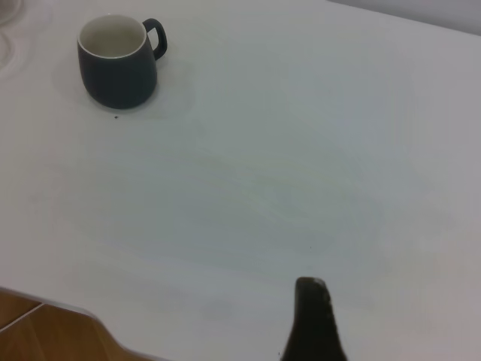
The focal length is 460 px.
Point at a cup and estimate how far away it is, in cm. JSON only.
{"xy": [117, 56], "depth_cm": 53.0}
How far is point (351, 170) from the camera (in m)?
0.57
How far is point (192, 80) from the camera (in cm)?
63.2
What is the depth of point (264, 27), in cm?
69.5
